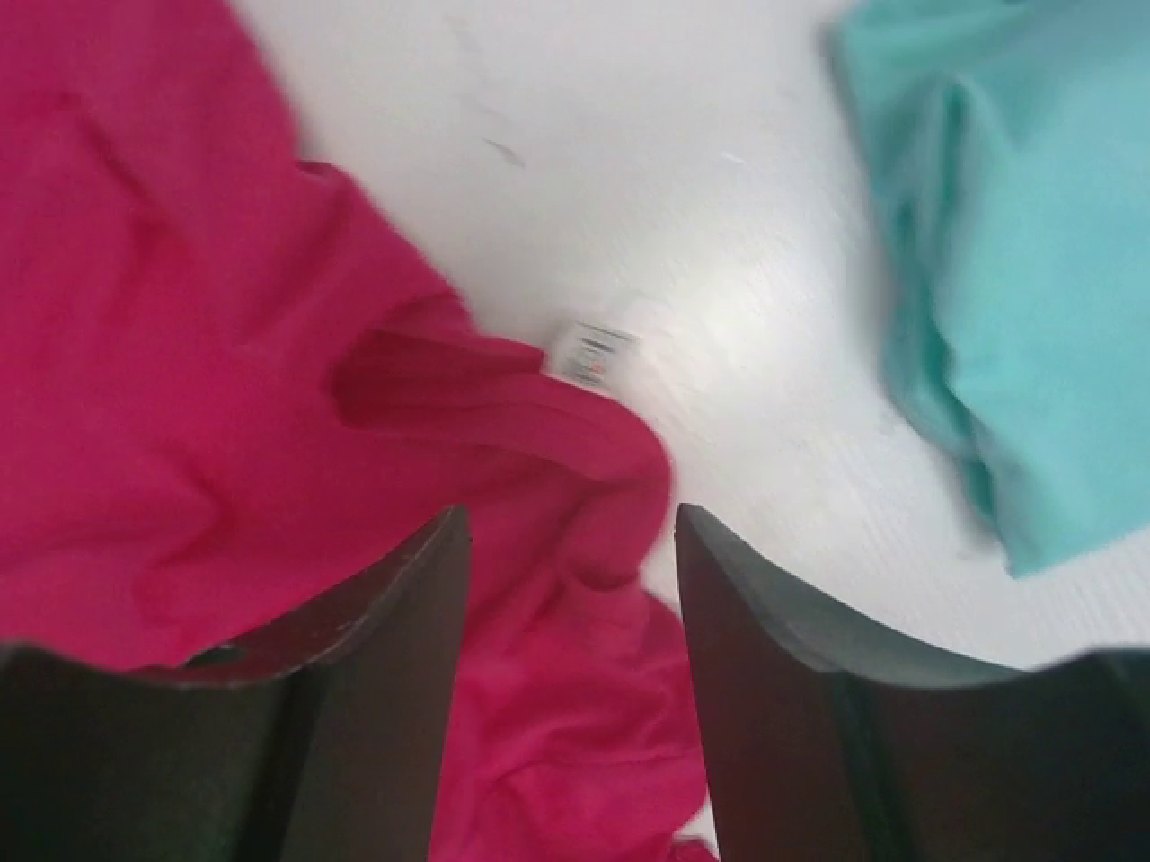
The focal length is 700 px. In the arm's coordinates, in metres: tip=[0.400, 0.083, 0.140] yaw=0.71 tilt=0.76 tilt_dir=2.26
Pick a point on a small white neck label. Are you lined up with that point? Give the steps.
Small white neck label: pixel (590, 351)
Going straight down, the gripper lands at: (569, 452)
Error right in the image: about 0.009 m
Error up in the image: about 0.038 m
Image right, in the arm's axes = (cos(yaw), sin(yaw)) = (cos(0.71), sin(0.71)) = (0.758, 0.652)
Image up, in the arm's axes = (-sin(yaw), cos(yaw)) = (-0.652, 0.758)
Move = error right * image right + error up * image up = 0.009 * (0.758, 0.652) + 0.038 * (-0.652, 0.758) = (-0.018, 0.035) m
Target = tip + move = (0.400, 0.083) + (-0.018, 0.035) = (0.382, 0.118) m
Distance to move = sqrt((-0.018)^2 + 0.035^2) = 0.039 m
Lined up (within 0.02 m)? 0.039 >= 0.02, so no
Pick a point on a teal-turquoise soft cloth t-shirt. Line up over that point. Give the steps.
Teal-turquoise soft cloth t-shirt: pixel (1007, 270)
Going straight down, the gripper lands at: (569, 452)
Error right in the image: about 0.136 m
Error up in the image: about 0.061 m
Image right, in the arm's axes = (cos(yaw), sin(yaw)) = (cos(0.71), sin(0.71)) = (0.758, 0.652)
Image up, in the arm's axes = (-sin(yaw), cos(yaw)) = (-0.652, 0.758)
Move = error right * image right + error up * image up = 0.136 * (0.758, 0.652) + 0.061 * (-0.652, 0.758) = (0.063, 0.135) m
Target = tip + move = (0.400, 0.083) + (0.063, 0.135) = (0.463, 0.218) m
Distance to move = sqrt(0.063^2 + 0.135^2) = 0.149 m
Already lined up (within 0.02 m)? 0.149 >= 0.02, so no
